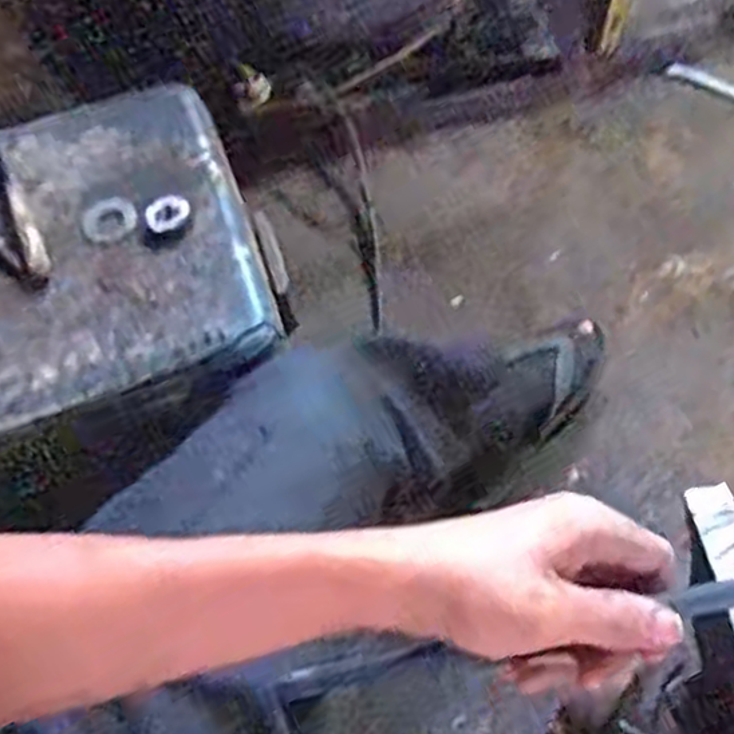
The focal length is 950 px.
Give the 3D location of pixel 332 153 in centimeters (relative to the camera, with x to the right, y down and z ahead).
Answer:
(-4.0, -30.0, 134.6)

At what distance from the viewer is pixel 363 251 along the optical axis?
4.103 ft

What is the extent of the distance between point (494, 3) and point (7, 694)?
3.994 feet

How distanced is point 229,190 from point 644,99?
76.4 cm

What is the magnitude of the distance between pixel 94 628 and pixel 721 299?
3.152 ft

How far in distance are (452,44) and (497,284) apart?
0.411 m

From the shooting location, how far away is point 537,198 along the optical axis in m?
1.271

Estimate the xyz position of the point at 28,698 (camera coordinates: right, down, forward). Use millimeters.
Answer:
(-132, 134, 421)

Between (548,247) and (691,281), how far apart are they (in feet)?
0.633

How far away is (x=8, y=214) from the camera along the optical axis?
2.816 ft

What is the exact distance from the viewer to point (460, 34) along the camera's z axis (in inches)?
54.08

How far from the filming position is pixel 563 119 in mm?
1333

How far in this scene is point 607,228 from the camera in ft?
4.034

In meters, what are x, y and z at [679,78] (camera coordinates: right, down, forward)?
(0.475, -0.440, 1.367)

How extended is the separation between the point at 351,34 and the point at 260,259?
0.689 m

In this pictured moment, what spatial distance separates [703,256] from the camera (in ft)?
3.947

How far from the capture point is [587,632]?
38.3 cm

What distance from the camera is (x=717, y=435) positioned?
3.468ft
